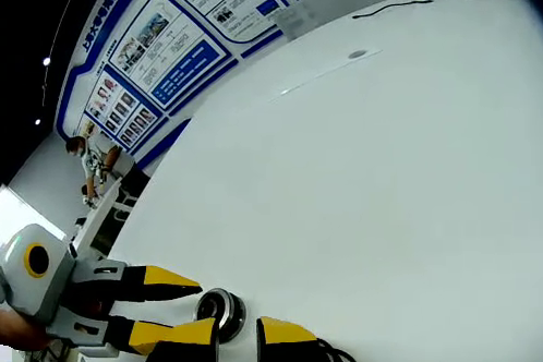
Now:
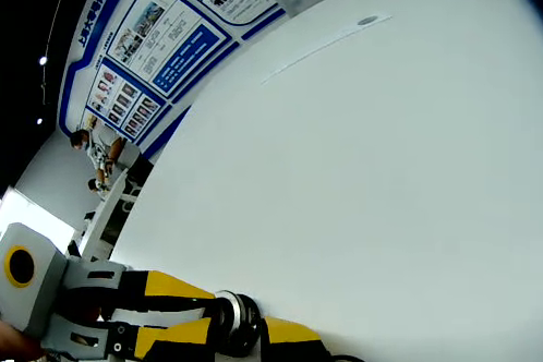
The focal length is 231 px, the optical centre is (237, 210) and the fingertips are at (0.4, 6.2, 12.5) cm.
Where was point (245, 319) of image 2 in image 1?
[234, 311]
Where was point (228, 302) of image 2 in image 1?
[220, 297]
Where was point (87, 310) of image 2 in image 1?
[90, 304]
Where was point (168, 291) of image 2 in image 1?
[163, 281]
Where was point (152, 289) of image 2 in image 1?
[149, 280]
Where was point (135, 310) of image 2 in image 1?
[133, 301]
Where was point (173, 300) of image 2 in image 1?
[168, 288]
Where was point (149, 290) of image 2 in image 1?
[147, 281]
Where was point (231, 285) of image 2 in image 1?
[225, 285]
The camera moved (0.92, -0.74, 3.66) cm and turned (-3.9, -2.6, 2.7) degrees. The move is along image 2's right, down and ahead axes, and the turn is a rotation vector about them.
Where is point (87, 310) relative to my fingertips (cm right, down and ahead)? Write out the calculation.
In image 1: (90, 304)
Lens distortion: too large to triangulate
Estimated depth ≈ 15.7 cm
Right of the camera ≈ -13.1 cm
Down from the camera ≈ 8.7 cm
Offset = (right, down, depth) - fingertips = (-13.1, 8.7, 15.7) - (0.4, 6.2, 12.5) = (-13.5, 2.5, 3.2) cm
Between the fingers? no
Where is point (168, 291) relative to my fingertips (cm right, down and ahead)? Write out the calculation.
In image 1: (163, 281)
Lens distortion: too large to triangulate
Estimated depth ≈ 13.8 cm
Right of the camera ≈ -4.5 cm
Down from the camera ≈ 5.2 cm
Offset = (right, down, depth) - fingertips = (-4.5, 5.2, 13.8) - (0.4, 6.2, 12.5) = (-4.9, -1.0, 1.3) cm
Between the fingers? maybe
